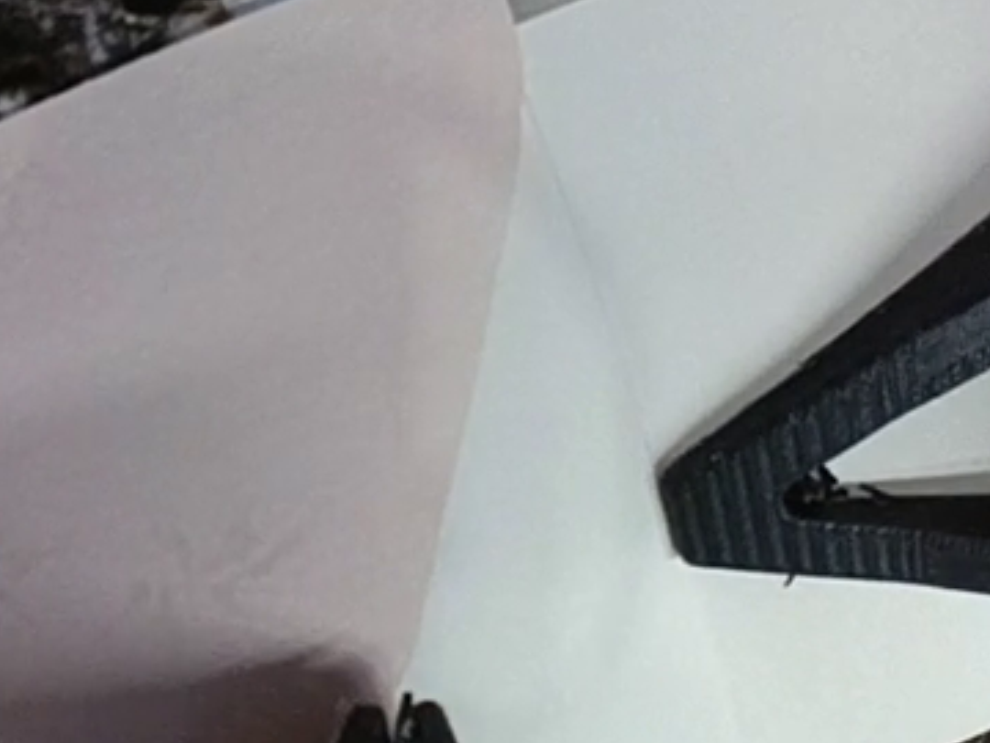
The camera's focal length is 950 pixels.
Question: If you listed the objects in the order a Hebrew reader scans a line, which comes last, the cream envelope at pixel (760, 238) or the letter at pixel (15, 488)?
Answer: the letter

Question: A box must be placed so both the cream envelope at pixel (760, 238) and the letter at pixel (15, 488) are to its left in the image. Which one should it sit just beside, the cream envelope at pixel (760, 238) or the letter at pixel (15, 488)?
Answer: the cream envelope

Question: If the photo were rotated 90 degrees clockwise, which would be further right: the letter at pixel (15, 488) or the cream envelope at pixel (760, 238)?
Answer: the cream envelope

